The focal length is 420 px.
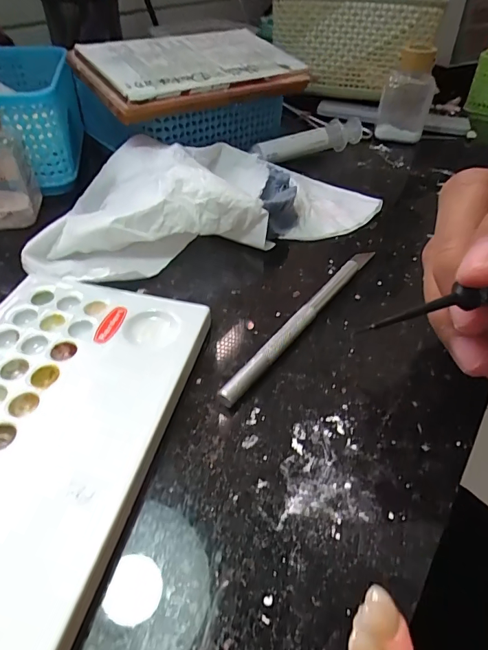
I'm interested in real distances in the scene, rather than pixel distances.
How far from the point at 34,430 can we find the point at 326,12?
17.26 inches

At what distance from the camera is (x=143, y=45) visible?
299 mm

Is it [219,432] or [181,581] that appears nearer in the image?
[181,581]

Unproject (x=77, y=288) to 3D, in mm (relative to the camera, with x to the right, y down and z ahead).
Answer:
(-81, -17, 201)

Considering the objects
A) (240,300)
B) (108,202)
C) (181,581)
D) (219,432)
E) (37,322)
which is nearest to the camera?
(181,581)

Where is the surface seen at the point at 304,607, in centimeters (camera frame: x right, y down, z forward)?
(1.7, 8.1, 12.0)

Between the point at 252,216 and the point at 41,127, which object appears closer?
the point at 252,216

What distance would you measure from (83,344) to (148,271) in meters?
0.066

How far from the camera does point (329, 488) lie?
0.478 feet

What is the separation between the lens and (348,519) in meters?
0.138

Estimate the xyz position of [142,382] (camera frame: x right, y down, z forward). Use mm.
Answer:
(-40, 23, 166)

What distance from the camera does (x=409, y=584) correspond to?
0.125 metres

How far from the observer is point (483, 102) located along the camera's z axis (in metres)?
0.484

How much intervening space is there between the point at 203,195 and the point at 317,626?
196 mm

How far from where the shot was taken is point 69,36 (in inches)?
19.32

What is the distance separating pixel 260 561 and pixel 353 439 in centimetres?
5.7

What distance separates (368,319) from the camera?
20.9 centimetres

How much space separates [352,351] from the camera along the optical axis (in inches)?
7.55

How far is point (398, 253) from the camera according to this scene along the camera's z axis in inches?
9.97

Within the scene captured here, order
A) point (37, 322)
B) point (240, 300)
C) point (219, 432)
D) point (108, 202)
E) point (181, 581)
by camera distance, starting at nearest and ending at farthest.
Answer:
point (181, 581), point (219, 432), point (37, 322), point (240, 300), point (108, 202)

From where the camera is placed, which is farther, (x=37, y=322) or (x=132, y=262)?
(x=132, y=262)

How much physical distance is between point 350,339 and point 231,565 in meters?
0.112

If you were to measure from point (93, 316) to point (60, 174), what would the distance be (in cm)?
14.8
